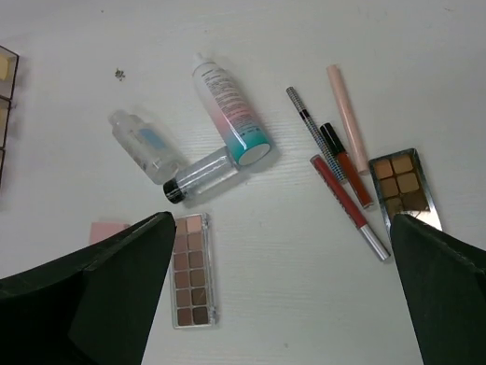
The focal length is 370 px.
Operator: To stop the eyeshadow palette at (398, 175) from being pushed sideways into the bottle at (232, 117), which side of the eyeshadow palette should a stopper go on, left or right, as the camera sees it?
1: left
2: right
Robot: 1
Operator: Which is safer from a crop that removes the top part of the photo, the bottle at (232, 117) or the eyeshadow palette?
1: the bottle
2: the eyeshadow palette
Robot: 2
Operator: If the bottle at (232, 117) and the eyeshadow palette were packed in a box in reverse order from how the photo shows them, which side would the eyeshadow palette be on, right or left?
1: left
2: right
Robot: 1
